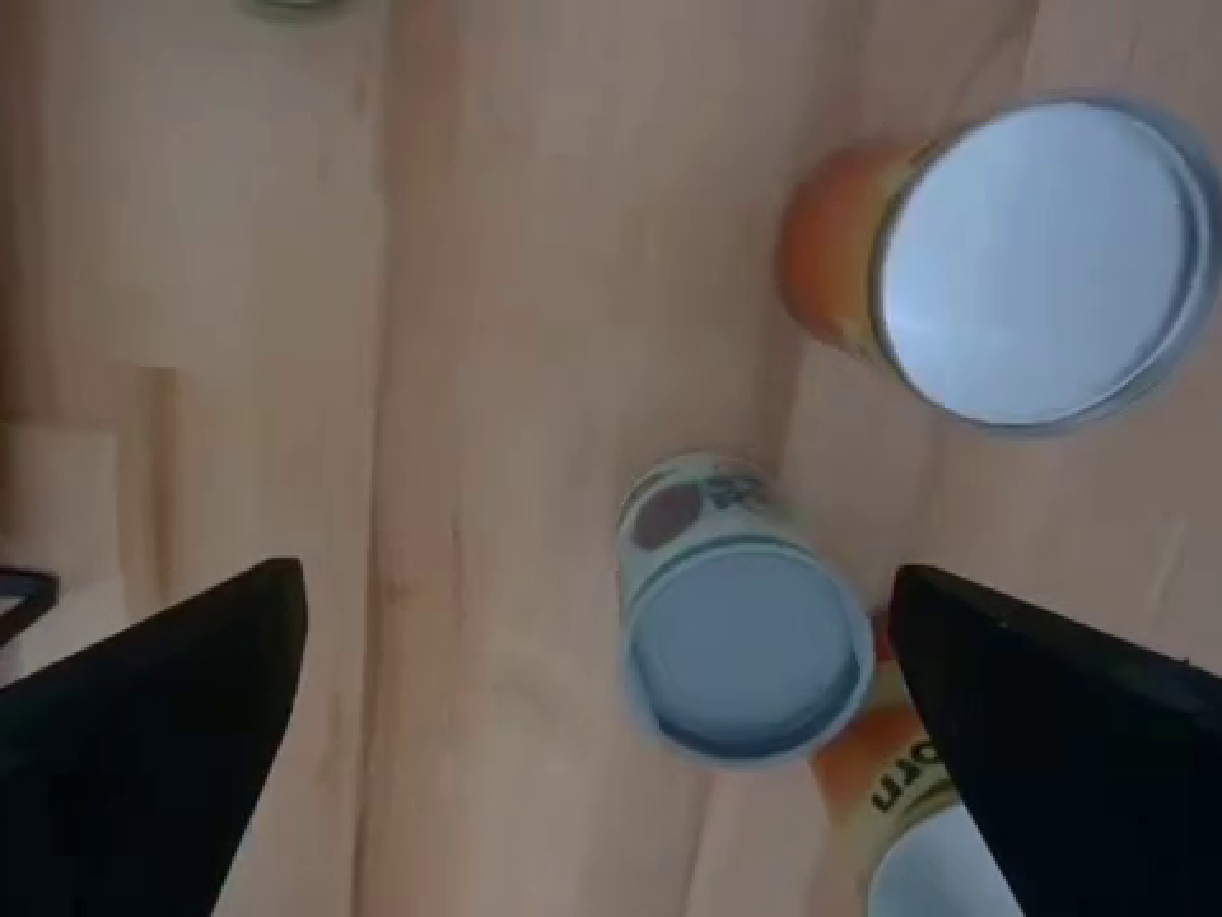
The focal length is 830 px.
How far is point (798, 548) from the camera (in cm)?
20.7
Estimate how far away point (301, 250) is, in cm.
26.9
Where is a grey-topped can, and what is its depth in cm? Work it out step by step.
Pixel: (744, 615)
Endpoints: (622, 613), (859, 604)
Size in the image = sqrt((859 - 622)^2 + (613 - 604)^2) = 237 px
Real size ≈ 5.9 cm
Depth = focal length * real size / size in the image = 830 * 5.9 / 237 = 20.7 cm
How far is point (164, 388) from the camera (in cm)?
28.4
